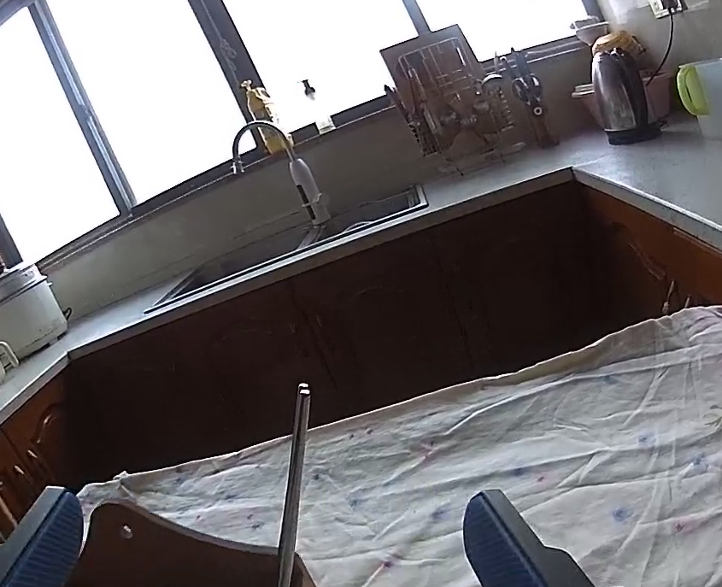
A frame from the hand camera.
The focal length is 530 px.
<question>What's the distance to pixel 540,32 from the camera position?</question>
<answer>Looks like 165 cm.</answer>
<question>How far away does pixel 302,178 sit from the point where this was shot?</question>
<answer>157 cm or so.</answer>
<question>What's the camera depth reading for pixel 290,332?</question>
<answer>Somewhere near 128 cm.</answer>
